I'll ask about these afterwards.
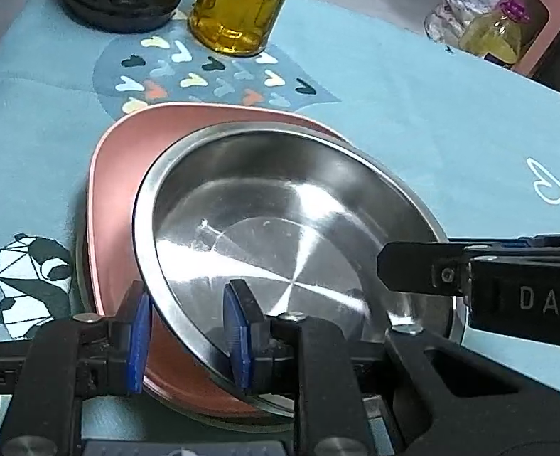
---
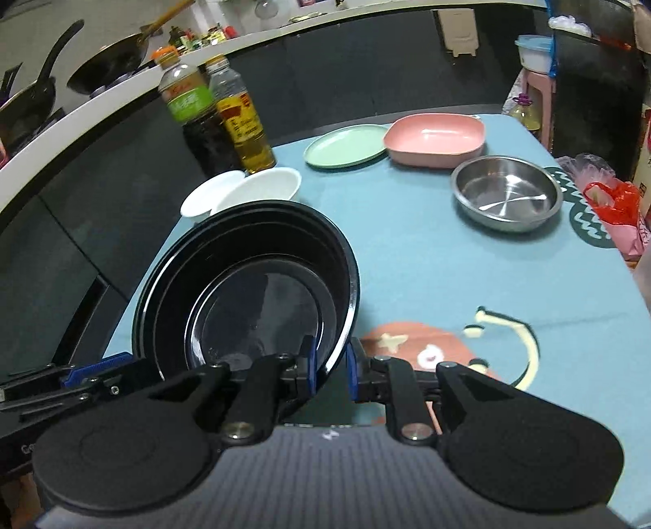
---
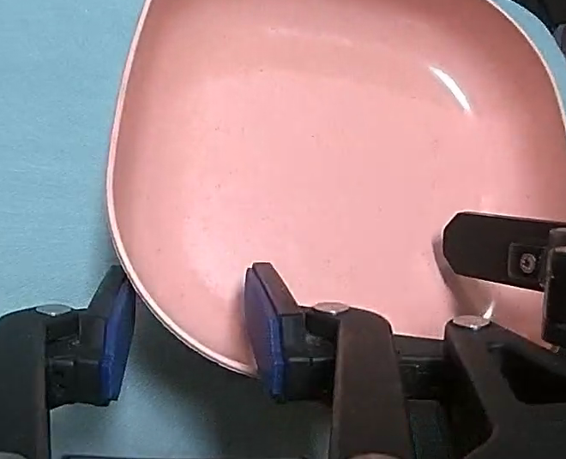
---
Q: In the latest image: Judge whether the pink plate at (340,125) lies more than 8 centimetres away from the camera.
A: yes
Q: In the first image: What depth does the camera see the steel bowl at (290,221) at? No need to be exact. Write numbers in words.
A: twenty-one centimetres
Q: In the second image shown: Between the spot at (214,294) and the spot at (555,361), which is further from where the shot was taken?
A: the spot at (214,294)
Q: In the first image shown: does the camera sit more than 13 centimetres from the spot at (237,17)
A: yes
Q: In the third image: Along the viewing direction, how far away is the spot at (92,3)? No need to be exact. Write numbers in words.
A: twenty-seven centimetres
